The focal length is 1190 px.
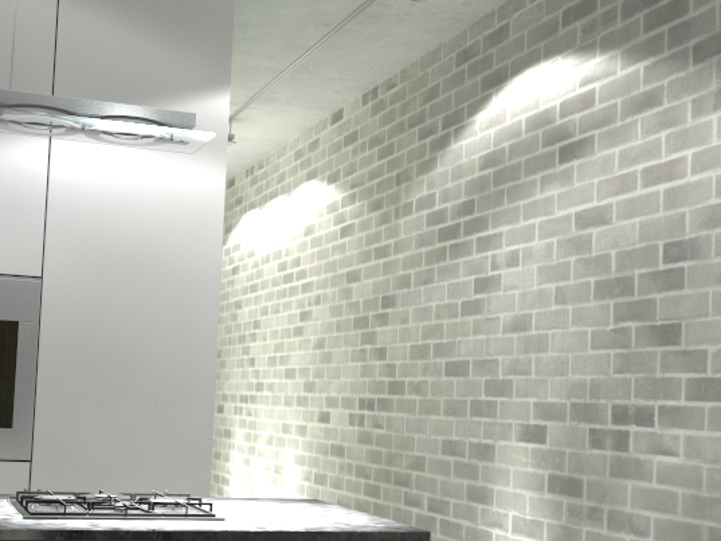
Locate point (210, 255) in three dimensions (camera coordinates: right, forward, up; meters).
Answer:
(-0.60, 4.77, 0.06)

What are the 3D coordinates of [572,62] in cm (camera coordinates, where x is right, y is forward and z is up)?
(79, 450, 77)

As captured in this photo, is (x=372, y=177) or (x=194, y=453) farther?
(x=372, y=177)

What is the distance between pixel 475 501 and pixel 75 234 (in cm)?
196

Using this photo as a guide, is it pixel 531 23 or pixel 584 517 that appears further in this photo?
pixel 531 23

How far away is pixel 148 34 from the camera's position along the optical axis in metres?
4.76

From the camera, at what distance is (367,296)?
6307 millimetres

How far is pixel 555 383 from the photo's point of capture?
4.41 meters

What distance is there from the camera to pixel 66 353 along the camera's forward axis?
14.9 ft

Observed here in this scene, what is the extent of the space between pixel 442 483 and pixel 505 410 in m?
0.66

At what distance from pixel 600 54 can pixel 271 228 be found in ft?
13.4

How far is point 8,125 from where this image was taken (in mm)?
3392

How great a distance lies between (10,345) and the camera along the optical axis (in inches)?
175

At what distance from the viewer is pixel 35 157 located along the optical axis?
15.0 ft

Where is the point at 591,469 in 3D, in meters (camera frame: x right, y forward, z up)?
(0.80, 4.14, -0.69)

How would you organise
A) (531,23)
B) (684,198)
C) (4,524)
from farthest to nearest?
(531,23) → (684,198) → (4,524)

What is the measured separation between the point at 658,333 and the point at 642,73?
0.89 metres

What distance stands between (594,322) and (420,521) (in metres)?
1.66

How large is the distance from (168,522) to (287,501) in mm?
820

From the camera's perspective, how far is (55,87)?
4612 millimetres

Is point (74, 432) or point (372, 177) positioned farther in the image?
point (372, 177)

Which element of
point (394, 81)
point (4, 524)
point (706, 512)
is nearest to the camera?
point (4, 524)

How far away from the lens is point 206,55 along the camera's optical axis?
484cm
